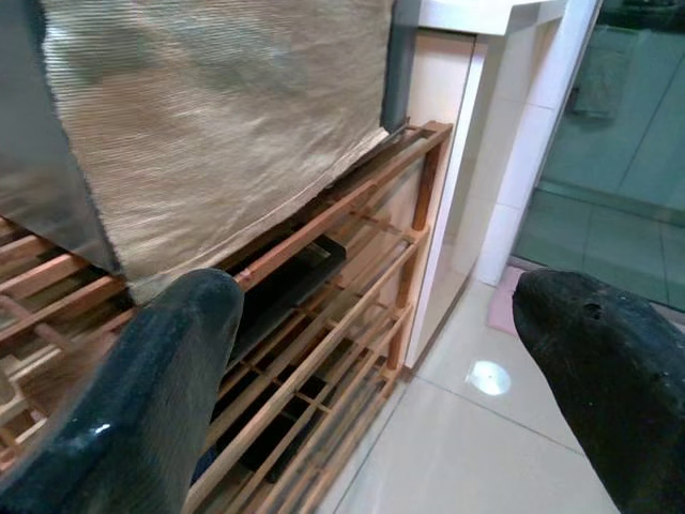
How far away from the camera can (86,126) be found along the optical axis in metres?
0.202

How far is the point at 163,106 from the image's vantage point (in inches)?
8.74

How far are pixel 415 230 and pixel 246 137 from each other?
0.499m

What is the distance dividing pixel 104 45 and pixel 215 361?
0.593 ft

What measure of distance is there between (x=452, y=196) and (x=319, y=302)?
0.290m

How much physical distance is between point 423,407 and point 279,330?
1.651 ft

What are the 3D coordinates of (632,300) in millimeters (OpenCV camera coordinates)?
(49, 8, 72)

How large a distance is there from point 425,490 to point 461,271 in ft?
1.546

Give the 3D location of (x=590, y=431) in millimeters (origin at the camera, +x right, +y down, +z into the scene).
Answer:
(45, 33, 78)

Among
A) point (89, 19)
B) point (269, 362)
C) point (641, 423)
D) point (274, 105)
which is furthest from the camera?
point (269, 362)

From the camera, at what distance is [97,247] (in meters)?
0.269

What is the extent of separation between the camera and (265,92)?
0.281m

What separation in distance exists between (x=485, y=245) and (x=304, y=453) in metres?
0.762

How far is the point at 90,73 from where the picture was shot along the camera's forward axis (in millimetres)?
196

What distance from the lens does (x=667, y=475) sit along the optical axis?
0.201 ft

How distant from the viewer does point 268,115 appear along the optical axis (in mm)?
290

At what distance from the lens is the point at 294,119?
0.317 m

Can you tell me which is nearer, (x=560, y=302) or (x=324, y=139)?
(x=560, y=302)

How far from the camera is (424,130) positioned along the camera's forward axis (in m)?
0.613

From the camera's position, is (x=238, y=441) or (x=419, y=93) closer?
(x=238, y=441)

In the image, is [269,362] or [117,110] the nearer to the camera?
[117,110]

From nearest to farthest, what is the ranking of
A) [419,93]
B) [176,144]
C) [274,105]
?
[176,144], [274,105], [419,93]

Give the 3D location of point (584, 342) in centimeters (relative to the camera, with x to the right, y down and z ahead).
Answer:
(4.3, 1.6, 7.5)
